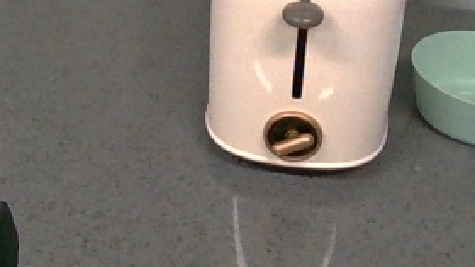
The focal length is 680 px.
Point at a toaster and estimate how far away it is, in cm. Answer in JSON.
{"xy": [309, 9], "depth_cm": 39.1}
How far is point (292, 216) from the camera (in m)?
0.450
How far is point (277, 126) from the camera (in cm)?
45.0
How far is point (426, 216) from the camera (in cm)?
45.3
